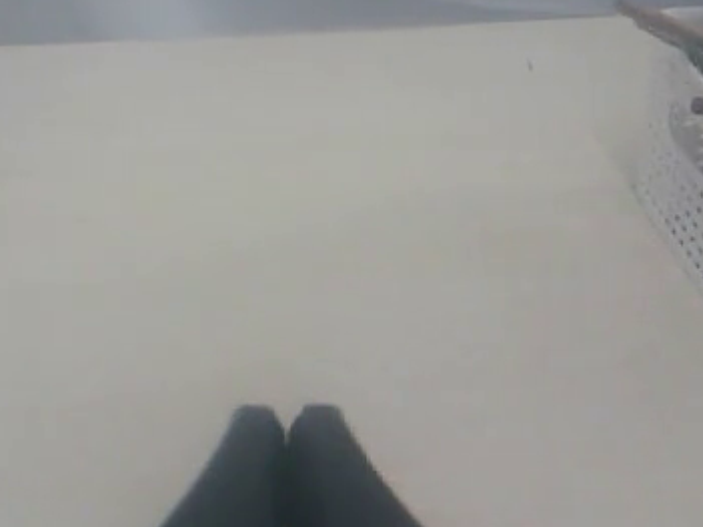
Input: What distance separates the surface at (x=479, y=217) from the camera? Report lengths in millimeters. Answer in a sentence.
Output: The z-distance from the camera to the surface at (x=479, y=217) is 489 mm.
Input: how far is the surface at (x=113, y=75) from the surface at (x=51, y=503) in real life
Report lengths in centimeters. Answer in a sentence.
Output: The Euclidean distance from the surface at (x=51, y=503) to the surface at (x=113, y=75) measures 34.6 cm.
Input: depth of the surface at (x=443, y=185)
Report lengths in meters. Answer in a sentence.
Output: The surface at (x=443, y=185) sits 0.513 m from the camera.
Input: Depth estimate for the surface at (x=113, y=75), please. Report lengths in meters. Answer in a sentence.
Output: In camera coordinates, the surface at (x=113, y=75) has a depth of 0.614 m.
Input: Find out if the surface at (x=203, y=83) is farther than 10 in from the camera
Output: Yep.
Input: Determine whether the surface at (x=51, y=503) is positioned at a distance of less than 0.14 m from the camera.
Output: Nope.
